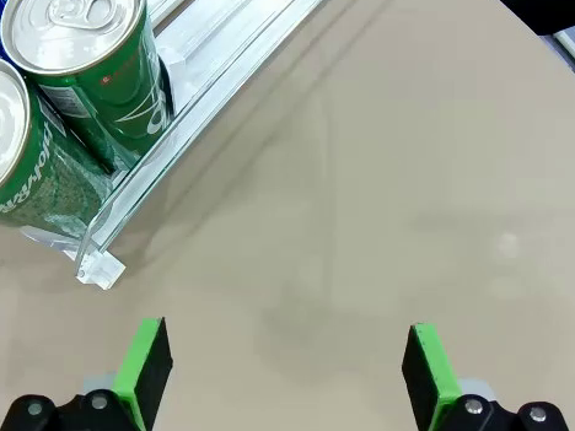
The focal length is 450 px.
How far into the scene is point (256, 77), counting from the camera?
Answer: 10.9 inches, roughly.
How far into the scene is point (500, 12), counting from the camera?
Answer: 12.8 inches, roughly.
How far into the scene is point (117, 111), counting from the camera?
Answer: 6.5 inches, roughly.
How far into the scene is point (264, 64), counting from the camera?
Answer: 11.0 inches, roughly.
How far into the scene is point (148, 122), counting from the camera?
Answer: 8.0 inches, roughly.
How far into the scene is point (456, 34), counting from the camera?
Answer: 12.3 inches, roughly.
